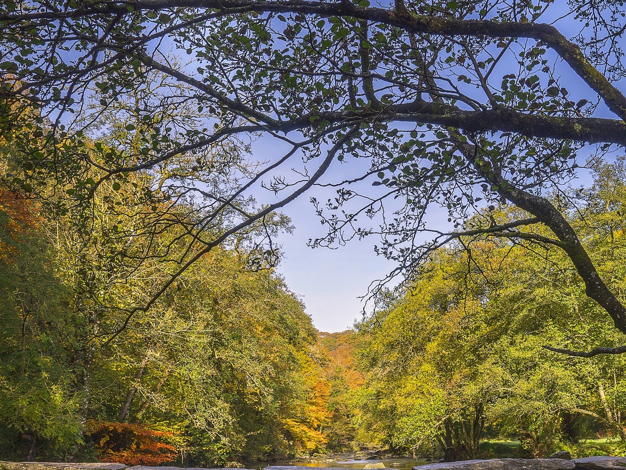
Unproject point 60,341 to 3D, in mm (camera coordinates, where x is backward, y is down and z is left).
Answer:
(-19806, 3601, 8508)

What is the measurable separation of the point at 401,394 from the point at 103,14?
22.3 metres

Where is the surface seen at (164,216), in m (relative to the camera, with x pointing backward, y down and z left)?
(-4.93, -0.15, 1.24)

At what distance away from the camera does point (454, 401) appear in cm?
2212

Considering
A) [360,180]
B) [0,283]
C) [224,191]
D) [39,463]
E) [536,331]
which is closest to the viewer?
[360,180]

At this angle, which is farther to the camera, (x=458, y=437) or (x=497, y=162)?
(x=458, y=437)

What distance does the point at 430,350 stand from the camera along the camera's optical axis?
78.2 ft

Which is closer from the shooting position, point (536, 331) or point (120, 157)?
point (120, 157)

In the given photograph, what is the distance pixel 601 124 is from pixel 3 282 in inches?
717

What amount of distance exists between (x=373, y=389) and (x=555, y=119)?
884 inches

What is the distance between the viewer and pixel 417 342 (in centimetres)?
2466

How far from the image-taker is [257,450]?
28366 millimetres

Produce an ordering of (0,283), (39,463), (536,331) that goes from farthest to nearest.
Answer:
(536,331), (0,283), (39,463)

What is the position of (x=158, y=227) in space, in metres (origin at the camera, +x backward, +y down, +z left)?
(-7.00, -0.09, 1.83)

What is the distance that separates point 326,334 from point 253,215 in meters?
75.7

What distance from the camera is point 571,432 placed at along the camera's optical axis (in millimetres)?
26687

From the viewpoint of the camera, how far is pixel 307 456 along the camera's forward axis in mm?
34832

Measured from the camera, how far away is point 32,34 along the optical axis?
4338 millimetres

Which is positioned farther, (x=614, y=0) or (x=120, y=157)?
(x=614, y=0)

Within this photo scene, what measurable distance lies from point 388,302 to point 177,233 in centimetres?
963

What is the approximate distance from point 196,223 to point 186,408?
17.6 metres

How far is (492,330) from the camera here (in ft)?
80.3

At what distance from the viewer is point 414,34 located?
16.2 feet
